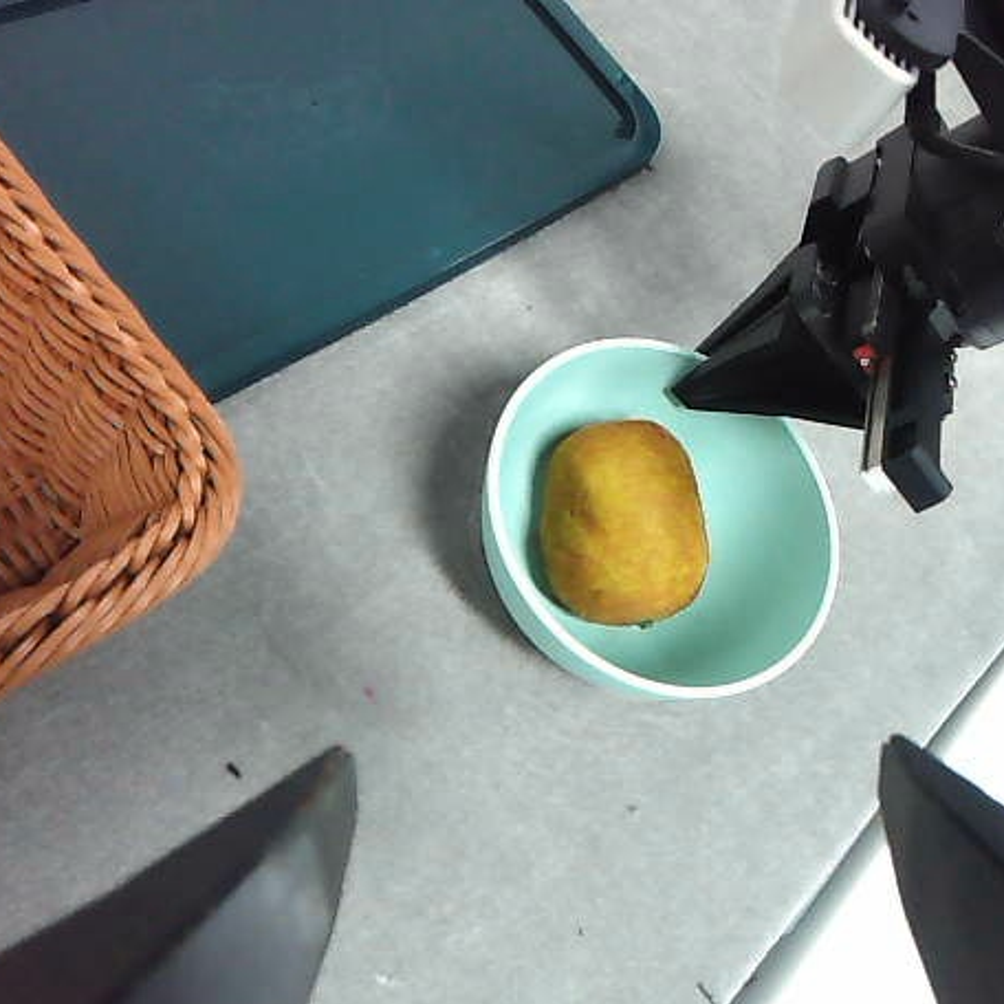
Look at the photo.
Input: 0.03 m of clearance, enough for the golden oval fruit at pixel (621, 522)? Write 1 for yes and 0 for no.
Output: 0
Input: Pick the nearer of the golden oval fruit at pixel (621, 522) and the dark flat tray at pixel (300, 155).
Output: the golden oval fruit
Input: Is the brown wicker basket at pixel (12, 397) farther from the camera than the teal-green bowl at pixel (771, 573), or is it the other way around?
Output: the teal-green bowl
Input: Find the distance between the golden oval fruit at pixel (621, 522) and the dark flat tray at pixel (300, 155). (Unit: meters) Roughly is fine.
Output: 0.19 m
